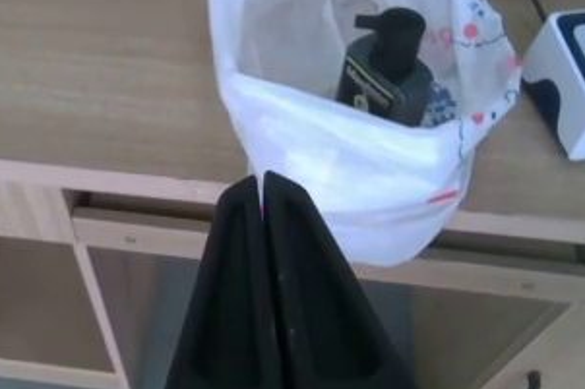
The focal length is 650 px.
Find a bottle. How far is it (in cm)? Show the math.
Location: (384, 78)
Edge pixels: (346, 52), (431, 73)
Size in the image = √((431 − 346)² + (73 − 52)²) = 88 px
Actual size ≈ 6.1 cm
Distance = focal length × actual size / size in the image = 650 × 6.1 / 88 = 45.1 cm
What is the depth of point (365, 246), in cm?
48.2
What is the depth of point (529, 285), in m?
0.620
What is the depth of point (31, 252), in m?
1.175
